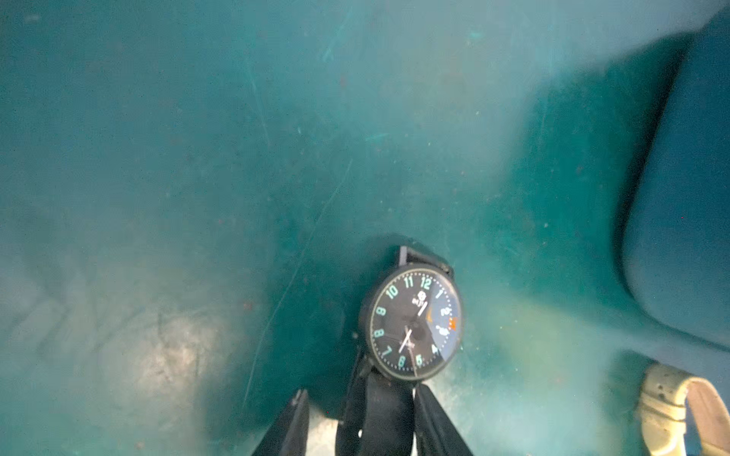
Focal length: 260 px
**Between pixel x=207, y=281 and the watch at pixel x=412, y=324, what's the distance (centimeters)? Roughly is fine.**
7 cm

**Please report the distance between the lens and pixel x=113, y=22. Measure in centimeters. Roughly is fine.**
7 cm

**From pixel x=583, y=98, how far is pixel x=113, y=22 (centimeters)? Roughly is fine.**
17 cm

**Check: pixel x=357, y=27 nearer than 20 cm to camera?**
yes

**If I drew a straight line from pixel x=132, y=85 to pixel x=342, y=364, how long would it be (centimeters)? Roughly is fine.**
11 cm

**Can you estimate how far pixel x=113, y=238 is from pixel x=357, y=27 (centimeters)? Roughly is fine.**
10 cm

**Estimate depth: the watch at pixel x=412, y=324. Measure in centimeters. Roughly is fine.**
8 cm

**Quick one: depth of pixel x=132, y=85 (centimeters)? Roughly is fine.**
7 cm

